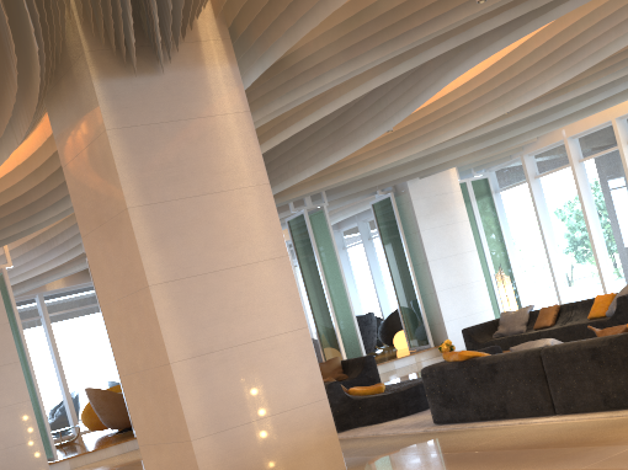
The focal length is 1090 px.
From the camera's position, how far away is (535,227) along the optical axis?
74.1 feet

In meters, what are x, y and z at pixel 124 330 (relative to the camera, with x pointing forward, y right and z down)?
(9.37, -1.57, 0.81)

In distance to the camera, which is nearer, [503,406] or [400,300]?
[503,406]

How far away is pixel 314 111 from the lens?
41.3ft

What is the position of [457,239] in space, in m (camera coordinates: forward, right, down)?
(21.95, 2.89, 0.08)

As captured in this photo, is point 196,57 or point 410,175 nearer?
point 196,57

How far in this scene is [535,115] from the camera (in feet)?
59.4

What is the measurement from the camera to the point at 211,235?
902 centimetres

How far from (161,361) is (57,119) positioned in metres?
2.38

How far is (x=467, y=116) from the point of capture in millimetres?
16293

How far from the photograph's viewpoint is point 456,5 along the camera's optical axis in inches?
373

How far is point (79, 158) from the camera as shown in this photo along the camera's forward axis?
31.0 ft

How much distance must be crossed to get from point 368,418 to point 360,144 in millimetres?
4956

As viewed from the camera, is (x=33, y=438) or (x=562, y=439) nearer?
(x=562, y=439)

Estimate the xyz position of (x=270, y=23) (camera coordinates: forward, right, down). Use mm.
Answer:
(8987, -334, -1677)

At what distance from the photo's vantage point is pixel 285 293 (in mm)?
9218

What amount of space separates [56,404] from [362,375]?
11.3 metres

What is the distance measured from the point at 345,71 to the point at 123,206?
291 centimetres

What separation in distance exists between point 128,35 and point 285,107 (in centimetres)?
349

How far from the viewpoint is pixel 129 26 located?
8.04 meters

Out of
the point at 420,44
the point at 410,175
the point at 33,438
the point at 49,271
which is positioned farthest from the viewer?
the point at 49,271

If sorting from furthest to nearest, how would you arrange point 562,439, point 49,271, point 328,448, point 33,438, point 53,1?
point 49,271 > point 33,438 > point 328,448 > point 53,1 > point 562,439

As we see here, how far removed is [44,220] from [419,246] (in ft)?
27.3
